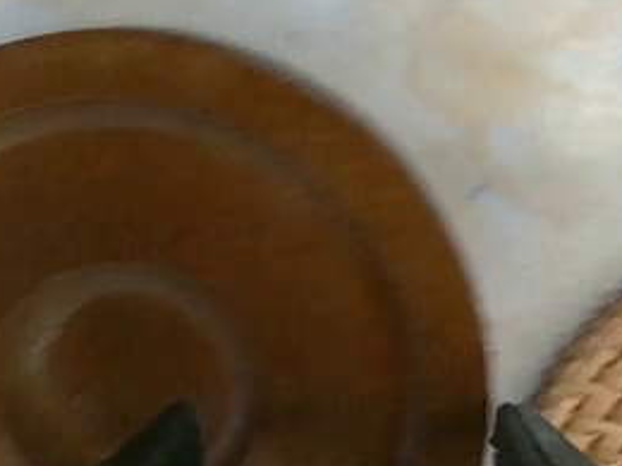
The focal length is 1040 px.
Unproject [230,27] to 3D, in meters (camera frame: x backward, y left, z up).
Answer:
(-0.152, 0.012, 0.030)

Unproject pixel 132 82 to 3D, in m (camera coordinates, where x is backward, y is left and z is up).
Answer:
(-0.145, 0.024, 0.021)

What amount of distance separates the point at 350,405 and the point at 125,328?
0.036m

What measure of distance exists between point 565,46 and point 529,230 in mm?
27

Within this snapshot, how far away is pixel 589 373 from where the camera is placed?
0.155 metres

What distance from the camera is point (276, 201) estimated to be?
0.489 ft

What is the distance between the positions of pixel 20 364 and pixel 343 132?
6.1 centimetres

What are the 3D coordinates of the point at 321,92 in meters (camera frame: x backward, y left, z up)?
(-0.153, -0.002, 0.020)

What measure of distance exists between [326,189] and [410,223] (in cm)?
1.3

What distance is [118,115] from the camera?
0.147 m

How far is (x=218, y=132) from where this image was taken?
0.146 metres

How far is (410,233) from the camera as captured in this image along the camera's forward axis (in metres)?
0.147

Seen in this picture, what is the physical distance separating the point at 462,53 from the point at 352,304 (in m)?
0.040

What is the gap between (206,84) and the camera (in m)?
0.144

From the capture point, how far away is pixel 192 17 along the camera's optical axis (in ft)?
0.501

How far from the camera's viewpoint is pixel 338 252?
0.150 metres

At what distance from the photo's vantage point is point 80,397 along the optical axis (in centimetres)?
16.1

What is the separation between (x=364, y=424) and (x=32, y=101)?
67 mm
